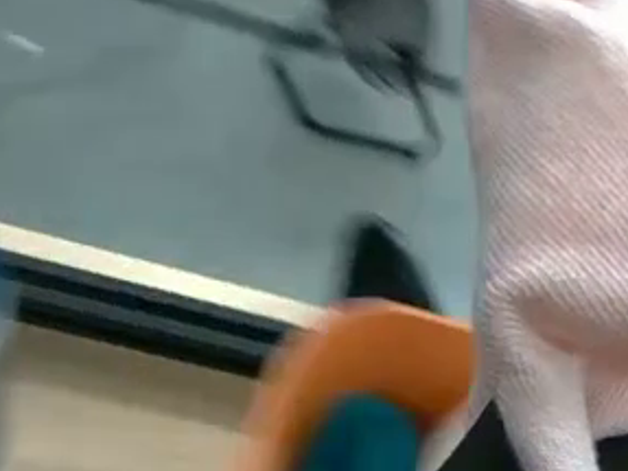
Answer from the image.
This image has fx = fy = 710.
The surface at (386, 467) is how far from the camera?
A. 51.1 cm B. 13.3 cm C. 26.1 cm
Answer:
C
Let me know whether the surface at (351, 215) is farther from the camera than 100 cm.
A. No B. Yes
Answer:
B
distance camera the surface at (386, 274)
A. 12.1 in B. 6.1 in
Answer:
A
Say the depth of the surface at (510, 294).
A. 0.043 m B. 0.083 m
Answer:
B
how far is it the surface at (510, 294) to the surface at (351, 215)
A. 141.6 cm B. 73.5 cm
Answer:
A
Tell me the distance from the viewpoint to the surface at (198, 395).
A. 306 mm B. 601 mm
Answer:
A
